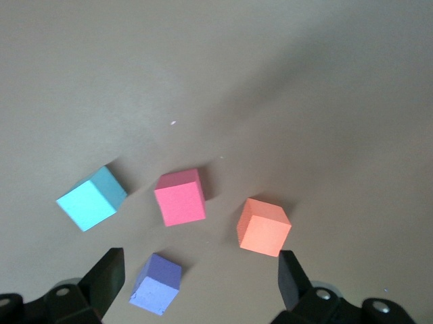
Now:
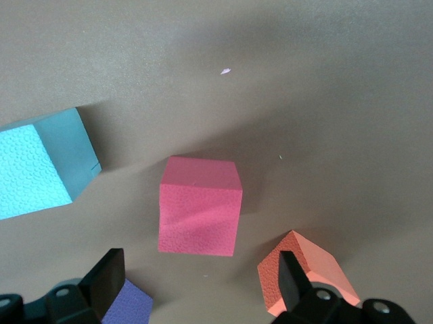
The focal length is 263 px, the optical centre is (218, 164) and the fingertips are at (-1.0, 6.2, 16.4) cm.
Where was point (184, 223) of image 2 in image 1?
[174, 207]
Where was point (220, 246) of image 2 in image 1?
[197, 214]
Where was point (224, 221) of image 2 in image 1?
[194, 199]
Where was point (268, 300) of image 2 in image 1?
[240, 241]
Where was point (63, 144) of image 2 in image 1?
[104, 185]
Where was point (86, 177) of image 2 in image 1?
[120, 199]
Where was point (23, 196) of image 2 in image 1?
[93, 215]
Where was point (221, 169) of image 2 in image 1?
[188, 174]
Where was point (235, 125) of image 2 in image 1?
[189, 148]
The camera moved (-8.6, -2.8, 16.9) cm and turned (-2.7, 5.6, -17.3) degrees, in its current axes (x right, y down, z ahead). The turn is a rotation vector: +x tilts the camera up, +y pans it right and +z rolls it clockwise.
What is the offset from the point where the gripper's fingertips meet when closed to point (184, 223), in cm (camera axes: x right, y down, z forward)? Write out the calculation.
Same point in image 1: (174, 207)
Lens distortion: small
With the camera's turn undone = (174, 207) rotated by (2.7, -5.6, 17.3) degrees = (139, 176)
Disparity in y = 176 − 223 = -47 px
Pixels from centre = 176 − 164 = 12 px
Depth = (focal length × move down − pixels from centre × move ahead) ÷ disparity = (263 × (-2.8) − 12 × 16.9) ÷ (-47) = (-736.4 − 202.8) ÷ (-47) = -939.2 ÷ (-47) = 20.0 cm
Right of the camera = (x − centre x) × depth ÷ focal length = (184 − 218) × 20.0 ÷ 263 = -2.6 cm
Down from the camera = (y − centre y) × depth ÷ focal length = (223 − 164) × 20.0 ÷ 263 = 4.5 cm
Offset = (right, down, depth) − fingertips = (-2.6, 4.5, 20.0) − (-1.0, 6.2, 16.4) = (-1.6, -1.7, 3.6) cm
Is that point where the fingertips would close? no
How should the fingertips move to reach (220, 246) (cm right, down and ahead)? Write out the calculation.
Same point in image 1: (197, 214)
Lens distortion: small
With the camera's turn undone = (197, 214) rotated by (2.7, -5.6, 17.3) degrees = (159, 190)
Disparity in x = 159 − 220 = -61 px
Pixels from centre = 159 − 218 = -59 px
Depth = (focal length × move right − pixels from centre × move ahead) ÷ disparity = (263 × (-8.6) − (-59) × 16.9) ÷ (-61) = (-2261.8 − (-997.1)) ÷ (-61) = -1264.7 ÷ (-61) = 20.7 cm
Right of the camera = (x − centre x) × depth ÷ focal length = (220 − 218) × 20.7 ÷ 263 = 0.2 cm
Down from the camera = (y − centre y) × depth ÷ focal length = (246 − 164) × 20.7 ÷ 263 = 6.5 cm
Offset = (right, down, depth) − fingertips = (0.2, 6.5, 20.7) − (-1.0, 6.2, 16.4) = (1.2, 0.3, 4.3) cm
Is that point where the fingertips would close? no
